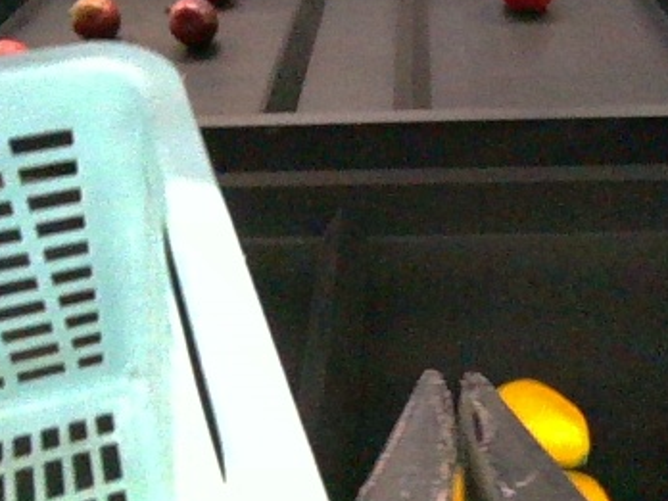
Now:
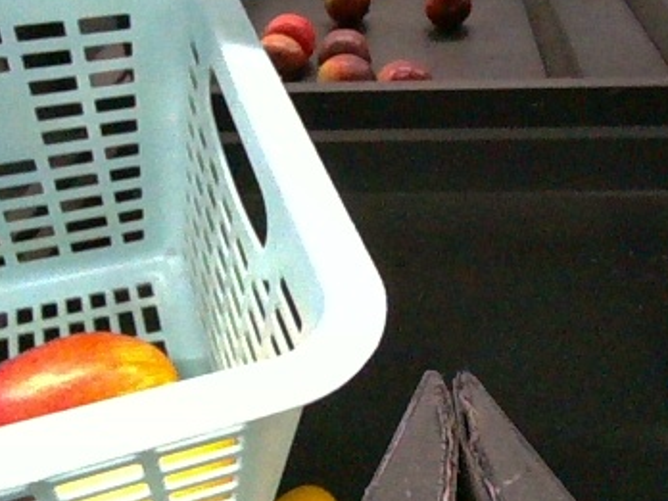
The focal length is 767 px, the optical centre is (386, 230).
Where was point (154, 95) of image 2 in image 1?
[107, 214]
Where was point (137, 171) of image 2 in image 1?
[91, 294]
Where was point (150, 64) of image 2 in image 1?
[100, 181]
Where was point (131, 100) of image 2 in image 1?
[80, 221]
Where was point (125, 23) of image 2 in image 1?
[67, 139]
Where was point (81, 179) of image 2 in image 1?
[25, 307]
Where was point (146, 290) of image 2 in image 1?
[106, 424]
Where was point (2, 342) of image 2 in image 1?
out of view
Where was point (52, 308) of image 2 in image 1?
out of view
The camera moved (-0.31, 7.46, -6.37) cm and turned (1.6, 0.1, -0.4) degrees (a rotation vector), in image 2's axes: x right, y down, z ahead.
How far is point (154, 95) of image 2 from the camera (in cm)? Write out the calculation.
Same point in image 1: (107, 214)
Lens distortion: small
Without the rotation = (107, 214) rotated by (-1.6, -0.1, 0.4) degrees = (106, 233)
Shift in y = 233 - 95 = 138 px
Pixels from centre = 233 - 230 = 3 px
Depth = (focal length * move down - pixels from centre * move ahead) / shift = (767 * 7.46 - 3 * (-6.37)) / 138 = (5721.82 - (-19.11)) / 138 = 5740.93 / 138 = 41.6 cm
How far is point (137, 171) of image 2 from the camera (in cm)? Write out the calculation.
Same point in image 1: (91, 294)
Lens distortion: small
Without the rotation = (91, 294) rotated by (-1.6, -0.1, 0.4) degrees = (88, 314)
Shift in y = 314 - 171 = 143 px
Pixels from centre = 314 - 230 = 84 px
Depth = (focal length * move down - pixels from centre * move ahead) / shift = (767 * 7.46 - 84 * (-6.37)) / 143 = (5721.82 - (-535.08)) / 143 = 6256.9 / 143 = 43.8 cm
